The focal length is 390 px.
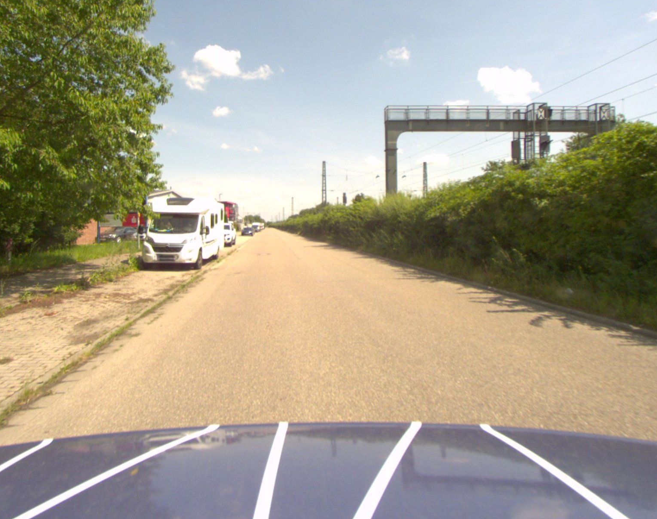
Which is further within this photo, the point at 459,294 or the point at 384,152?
the point at 384,152

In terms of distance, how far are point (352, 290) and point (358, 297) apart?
102 centimetres

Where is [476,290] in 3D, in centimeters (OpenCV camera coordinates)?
(331, 66, 958)

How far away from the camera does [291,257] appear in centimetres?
1959

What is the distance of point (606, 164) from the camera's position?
7.71 meters

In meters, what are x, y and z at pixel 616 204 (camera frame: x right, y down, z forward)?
(4.72, -0.95, 7.10)

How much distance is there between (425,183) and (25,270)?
182ft

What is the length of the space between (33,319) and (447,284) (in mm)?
9386

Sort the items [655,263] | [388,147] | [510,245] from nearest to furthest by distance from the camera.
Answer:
[655,263] → [510,245] → [388,147]

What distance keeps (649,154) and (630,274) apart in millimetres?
2015

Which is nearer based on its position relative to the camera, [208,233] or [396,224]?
[208,233]

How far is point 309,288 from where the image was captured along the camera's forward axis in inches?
405

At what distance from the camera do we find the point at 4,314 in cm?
670

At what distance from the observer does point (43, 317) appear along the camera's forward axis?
6.86 meters

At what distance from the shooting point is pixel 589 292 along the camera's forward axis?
7779 millimetres

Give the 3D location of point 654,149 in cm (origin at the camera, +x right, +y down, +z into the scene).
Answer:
(514, -180, 681)

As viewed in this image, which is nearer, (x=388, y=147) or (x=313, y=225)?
(x=388, y=147)

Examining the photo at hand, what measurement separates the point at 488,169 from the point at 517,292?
208 ft

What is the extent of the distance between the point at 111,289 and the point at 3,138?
4.60 meters

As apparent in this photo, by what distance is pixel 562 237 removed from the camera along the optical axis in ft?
27.6

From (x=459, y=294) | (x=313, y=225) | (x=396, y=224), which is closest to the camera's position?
(x=459, y=294)

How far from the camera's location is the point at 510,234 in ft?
32.5

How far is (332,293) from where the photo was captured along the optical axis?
955 cm
